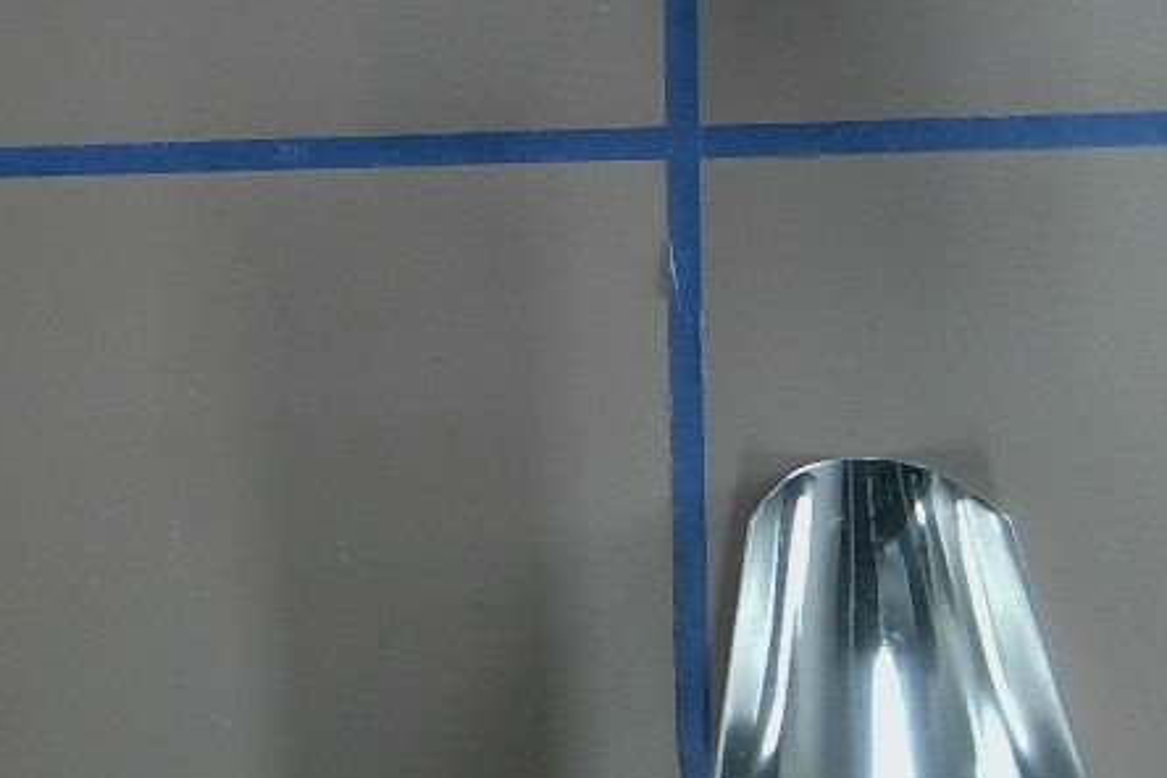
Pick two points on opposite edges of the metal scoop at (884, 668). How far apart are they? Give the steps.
Actual span ≈ 8.9 cm
Edges: (726, 668), (1052, 668)
Span in pixels = 1052 − 726 = 326 px
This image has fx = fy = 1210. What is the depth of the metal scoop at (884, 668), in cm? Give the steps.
Distance from the camera = focal length × actual span ÷ span in pixels = 1210 × 8.9 ÷ 326 = 33.0 cm
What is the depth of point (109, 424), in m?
0.38
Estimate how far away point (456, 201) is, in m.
0.37
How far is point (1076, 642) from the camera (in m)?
0.35
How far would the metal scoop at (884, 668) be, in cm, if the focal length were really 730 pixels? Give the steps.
Distance from the camera = focal length × actual span ÷ span in pixels = 730 × 8.9 ÷ 326 = 19.9 cm
